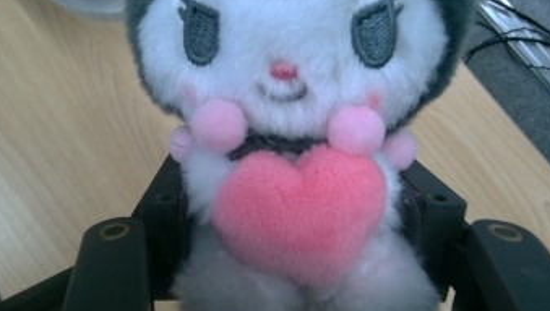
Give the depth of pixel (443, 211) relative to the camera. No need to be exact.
3 in
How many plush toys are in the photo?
There is one plush toy.
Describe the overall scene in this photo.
A soft toy with a white face and dark head covering sits between black gripper parts, with a fuzzy pink shape at its front. Behind it is a light wood-grain surface, with dark cables and a grey floor visible at the upper right.
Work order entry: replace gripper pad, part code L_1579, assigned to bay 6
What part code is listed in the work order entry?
L_1579
